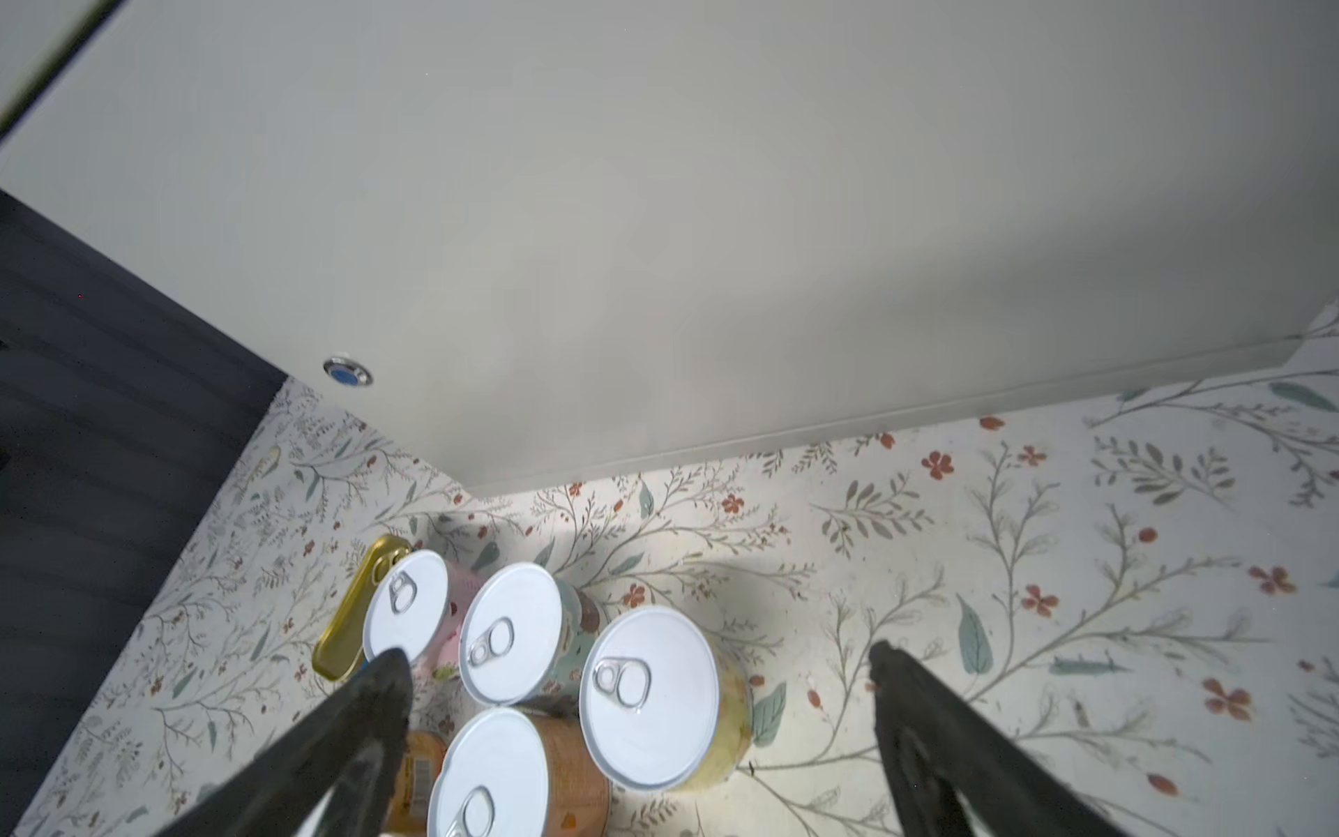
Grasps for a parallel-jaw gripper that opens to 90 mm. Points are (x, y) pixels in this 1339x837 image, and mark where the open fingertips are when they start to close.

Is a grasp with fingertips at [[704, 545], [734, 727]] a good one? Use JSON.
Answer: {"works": false, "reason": "finger_hits_object"}

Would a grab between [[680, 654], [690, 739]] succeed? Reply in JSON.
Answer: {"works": false, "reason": "too_narrow"}

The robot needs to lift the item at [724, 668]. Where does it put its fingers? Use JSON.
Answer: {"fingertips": [[649, 808], [691, 607]]}

